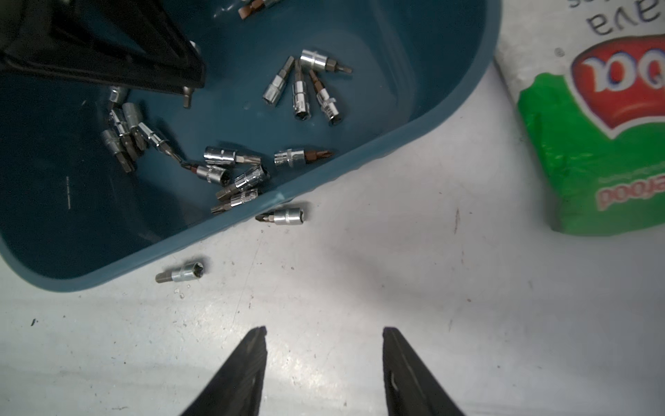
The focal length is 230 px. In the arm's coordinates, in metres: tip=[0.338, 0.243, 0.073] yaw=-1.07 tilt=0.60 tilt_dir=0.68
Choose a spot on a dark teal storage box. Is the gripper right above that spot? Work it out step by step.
Dark teal storage box: at (88, 221)
Going straight down, the gripper lands at: (337, 303)
Gap right in the image: about -0.158 m
Gap up in the image: about 0.048 m
Image right, in the arm's axes = (cos(yaw), sin(yaw)) = (cos(-1.07), sin(-1.07)) = (0.480, -0.877)
Image up, in the arm's axes = (-sin(yaw), cos(yaw)) = (0.877, 0.480)
Move = gap right * image right + gap up * image up = -0.158 * (0.480, -0.877) + 0.048 * (0.877, 0.480) = (-0.034, 0.162) m
Goal = tip + move = (0.338, 0.243) + (-0.034, 0.162) = (0.304, 0.405) m
Length of the move = sqrt((-0.034)^2 + 0.162^2) = 0.166 m
Lined up (within 0.02 m)? 0.166 >= 0.02, so no
